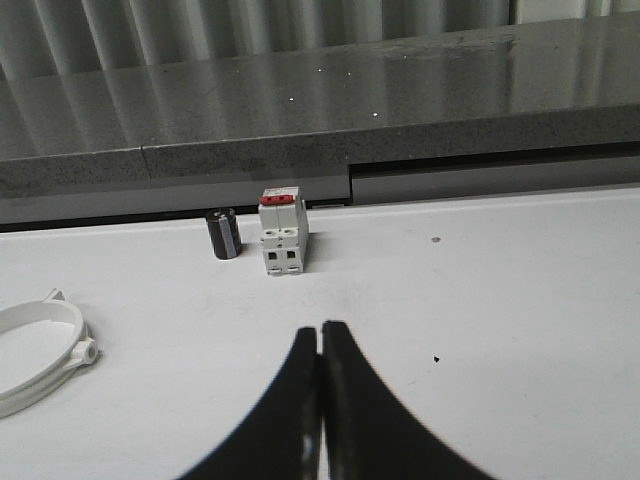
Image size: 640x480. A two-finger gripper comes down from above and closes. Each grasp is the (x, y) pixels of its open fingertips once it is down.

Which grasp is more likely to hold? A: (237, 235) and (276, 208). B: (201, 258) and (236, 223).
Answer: B

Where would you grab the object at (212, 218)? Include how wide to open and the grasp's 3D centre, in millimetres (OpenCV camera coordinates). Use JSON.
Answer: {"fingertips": [[201, 245], [250, 234]], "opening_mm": 51, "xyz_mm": [-94, 12, 508]}

